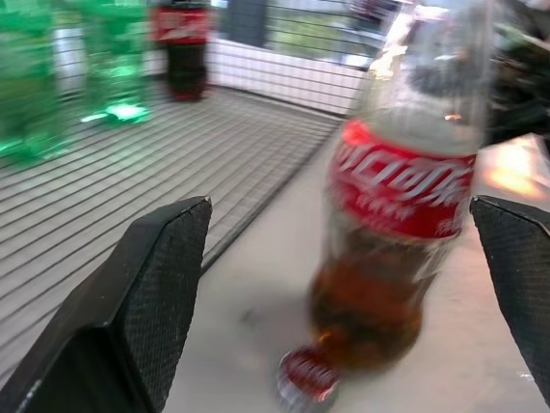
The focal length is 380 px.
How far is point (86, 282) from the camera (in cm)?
6.3
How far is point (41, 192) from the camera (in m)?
0.247
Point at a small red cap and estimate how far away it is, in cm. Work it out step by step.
Location: (306, 374)
Endpoints: (277, 379), (338, 379)
Size in pixels = 338 - 277 = 61 px
Physical size ≈ 2.6 cm
Distance = focal length * physical size / size in pixels = 380 * 2.6 / 61 = 16.2 cm
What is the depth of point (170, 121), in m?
0.387
